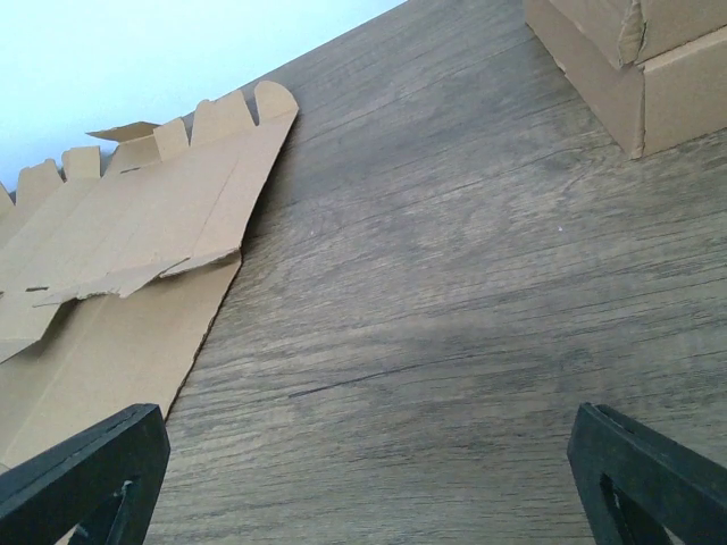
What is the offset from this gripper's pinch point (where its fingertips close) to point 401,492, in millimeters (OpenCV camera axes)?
(16, 60, 94)

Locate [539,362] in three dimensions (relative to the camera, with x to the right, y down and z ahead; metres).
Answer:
(0.078, 0.040, 0.194)

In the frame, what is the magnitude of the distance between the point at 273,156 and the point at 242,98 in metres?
0.114

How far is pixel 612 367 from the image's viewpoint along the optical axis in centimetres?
18.0

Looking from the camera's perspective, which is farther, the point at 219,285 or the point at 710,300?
the point at 219,285

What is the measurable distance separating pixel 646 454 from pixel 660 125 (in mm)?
199

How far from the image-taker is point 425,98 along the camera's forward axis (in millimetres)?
342

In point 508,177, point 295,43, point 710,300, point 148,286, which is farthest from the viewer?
point 295,43

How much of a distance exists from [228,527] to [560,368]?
17.4 cm

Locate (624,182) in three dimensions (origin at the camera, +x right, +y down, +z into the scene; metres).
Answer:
(0.135, -0.046, 0.225)

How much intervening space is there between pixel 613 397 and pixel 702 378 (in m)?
0.031

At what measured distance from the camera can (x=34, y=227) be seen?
1.647 feet

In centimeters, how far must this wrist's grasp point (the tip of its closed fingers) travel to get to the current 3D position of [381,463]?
11.7

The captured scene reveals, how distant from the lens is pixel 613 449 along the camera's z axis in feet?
0.259

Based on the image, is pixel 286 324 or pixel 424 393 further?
pixel 286 324

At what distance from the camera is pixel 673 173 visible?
0.216m

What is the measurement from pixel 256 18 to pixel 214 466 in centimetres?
46.2

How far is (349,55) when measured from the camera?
0.442 metres

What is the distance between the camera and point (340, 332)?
0.826 ft

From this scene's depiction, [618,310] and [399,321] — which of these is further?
[399,321]

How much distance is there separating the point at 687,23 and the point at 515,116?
0.114 meters

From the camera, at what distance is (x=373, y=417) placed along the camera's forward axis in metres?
0.215

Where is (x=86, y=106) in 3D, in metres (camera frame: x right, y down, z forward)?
(-0.352, -0.213, 0.562)

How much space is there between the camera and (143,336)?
1.086 feet

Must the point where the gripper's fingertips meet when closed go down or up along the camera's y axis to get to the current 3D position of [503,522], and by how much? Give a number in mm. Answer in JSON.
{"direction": "down", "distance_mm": 61}

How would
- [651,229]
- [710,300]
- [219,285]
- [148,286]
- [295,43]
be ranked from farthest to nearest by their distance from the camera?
[295,43] > [148,286] > [219,285] > [651,229] > [710,300]

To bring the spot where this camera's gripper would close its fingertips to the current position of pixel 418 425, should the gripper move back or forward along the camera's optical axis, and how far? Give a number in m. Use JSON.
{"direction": "forward", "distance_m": 0.107}
